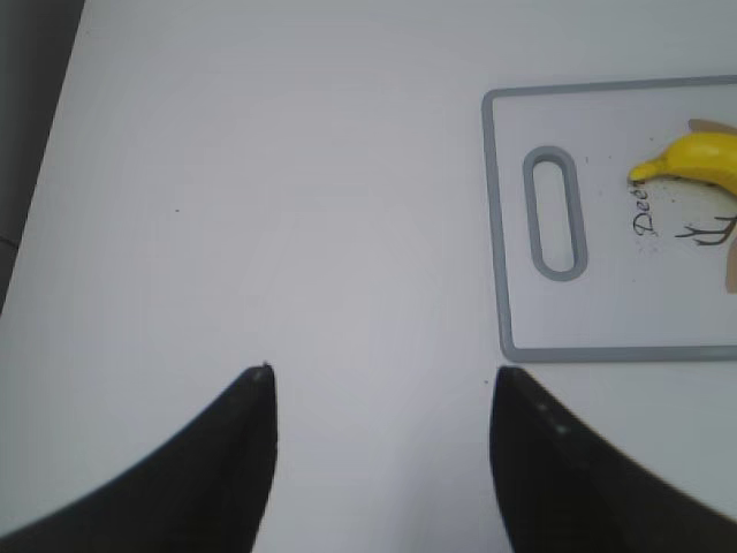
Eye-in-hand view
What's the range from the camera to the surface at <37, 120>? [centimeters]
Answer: Its depth is about 55.2 centimeters.
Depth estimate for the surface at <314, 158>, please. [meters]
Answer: It's roughly 0.475 meters from the lens.
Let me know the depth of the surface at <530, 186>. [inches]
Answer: The depth is 17.4 inches.
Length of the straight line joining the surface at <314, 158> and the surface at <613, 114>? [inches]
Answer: My estimate is 9.6 inches.
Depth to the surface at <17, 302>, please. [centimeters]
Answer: It's about 45.6 centimeters away.
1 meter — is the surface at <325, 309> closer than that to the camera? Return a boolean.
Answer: true
